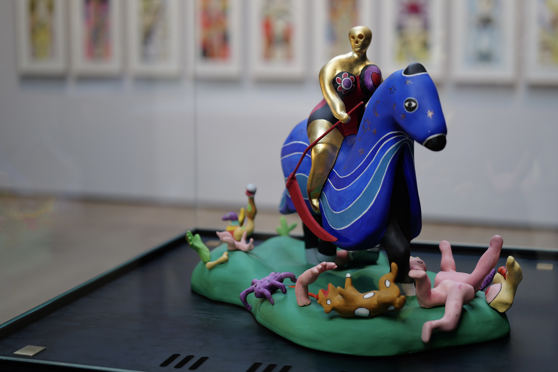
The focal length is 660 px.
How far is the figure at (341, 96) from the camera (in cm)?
121.3
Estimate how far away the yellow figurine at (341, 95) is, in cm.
121.3
